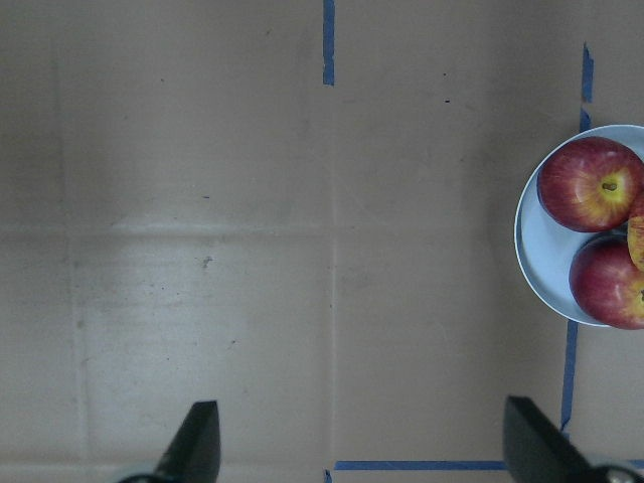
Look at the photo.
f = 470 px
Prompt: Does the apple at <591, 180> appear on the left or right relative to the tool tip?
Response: Right

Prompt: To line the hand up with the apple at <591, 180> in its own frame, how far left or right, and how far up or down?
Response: Right: 0.198 metres; up: 0.087 metres

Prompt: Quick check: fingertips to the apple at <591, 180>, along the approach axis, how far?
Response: 0.214 metres

